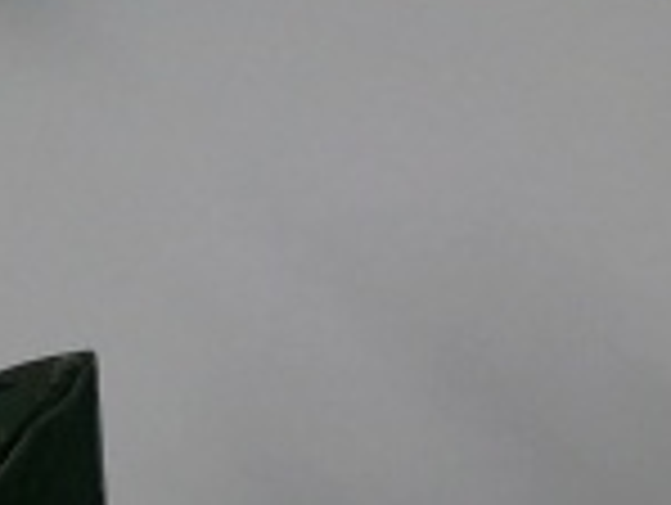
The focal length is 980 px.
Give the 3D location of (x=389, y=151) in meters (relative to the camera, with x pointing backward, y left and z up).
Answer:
(-0.230, -0.013, 0.023)

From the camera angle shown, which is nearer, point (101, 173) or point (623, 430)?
point (623, 430)

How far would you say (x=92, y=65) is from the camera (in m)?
0.268

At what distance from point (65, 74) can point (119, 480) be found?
0.130 m

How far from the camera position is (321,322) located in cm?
19.7

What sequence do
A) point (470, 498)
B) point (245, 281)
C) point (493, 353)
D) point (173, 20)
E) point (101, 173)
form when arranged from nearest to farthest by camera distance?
1. point (470, 498)
2. point (493, 353)
3. point (245, 281)
4. point (101, 173)
5. point (173, 20)

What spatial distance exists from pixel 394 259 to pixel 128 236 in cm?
6.0

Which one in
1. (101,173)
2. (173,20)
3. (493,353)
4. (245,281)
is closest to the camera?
(493,353)

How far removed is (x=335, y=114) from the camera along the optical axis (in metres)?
0.241

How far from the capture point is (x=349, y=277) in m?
0.204

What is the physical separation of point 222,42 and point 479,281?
0.359ft

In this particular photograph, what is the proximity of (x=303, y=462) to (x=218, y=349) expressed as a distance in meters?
0.033

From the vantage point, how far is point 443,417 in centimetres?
17.7

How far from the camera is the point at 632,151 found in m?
0.221

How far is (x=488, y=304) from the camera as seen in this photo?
0.195 metres

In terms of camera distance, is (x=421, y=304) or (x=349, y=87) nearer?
(x=421, y=304)

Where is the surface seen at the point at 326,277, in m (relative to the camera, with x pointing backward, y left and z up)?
(-0.205, 0.002, -0.005)

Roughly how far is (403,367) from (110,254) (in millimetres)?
72

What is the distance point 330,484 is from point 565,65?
0.420 ft

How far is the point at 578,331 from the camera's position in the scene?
0.613 ft

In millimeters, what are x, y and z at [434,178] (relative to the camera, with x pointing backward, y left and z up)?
(-222, -22, 16)

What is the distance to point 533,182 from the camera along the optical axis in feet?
0.711

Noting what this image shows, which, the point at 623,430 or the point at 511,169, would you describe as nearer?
the point at 623,430
